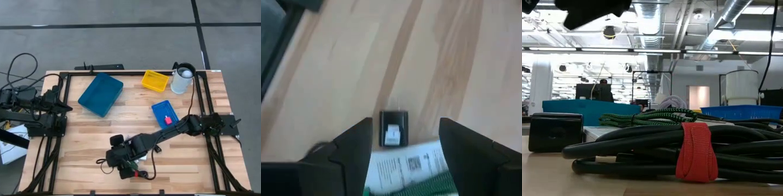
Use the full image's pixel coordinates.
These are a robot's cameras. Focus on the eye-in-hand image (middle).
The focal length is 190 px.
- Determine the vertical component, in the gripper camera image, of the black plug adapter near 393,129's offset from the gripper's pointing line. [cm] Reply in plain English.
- Move 5.0 cm down.
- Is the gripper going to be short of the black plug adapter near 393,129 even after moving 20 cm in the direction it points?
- No.
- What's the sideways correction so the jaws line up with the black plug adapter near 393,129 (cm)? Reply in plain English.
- 0.6 cm left, roughly.
